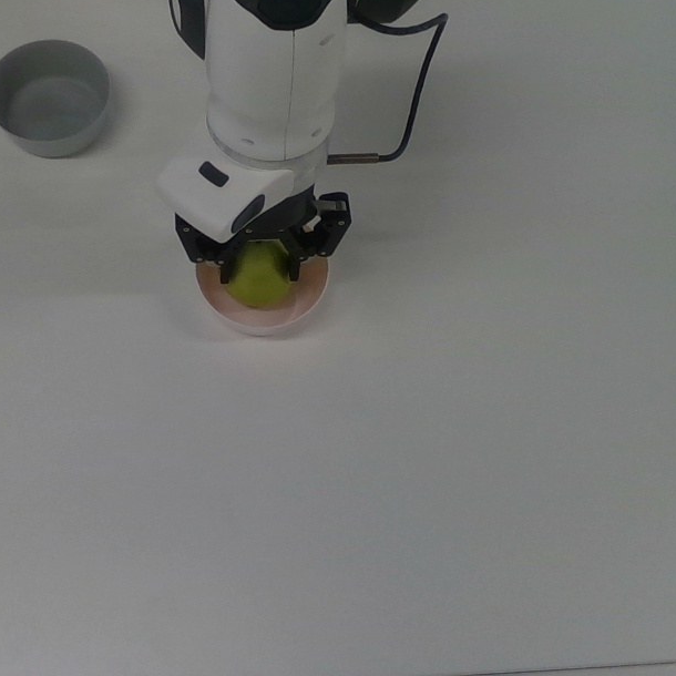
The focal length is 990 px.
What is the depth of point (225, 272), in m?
0.84
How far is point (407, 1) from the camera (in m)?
0.67
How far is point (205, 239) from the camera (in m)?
0.82
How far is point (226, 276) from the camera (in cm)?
84.7
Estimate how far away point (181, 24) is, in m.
0.64
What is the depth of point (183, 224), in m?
0.77
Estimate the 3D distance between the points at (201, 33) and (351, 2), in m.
0.10
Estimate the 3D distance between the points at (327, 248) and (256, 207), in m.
0.16
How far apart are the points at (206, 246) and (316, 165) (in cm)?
17.1
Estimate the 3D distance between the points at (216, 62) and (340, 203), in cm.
22.4
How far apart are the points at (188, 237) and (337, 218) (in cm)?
11.9
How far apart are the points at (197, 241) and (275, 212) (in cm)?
9.7
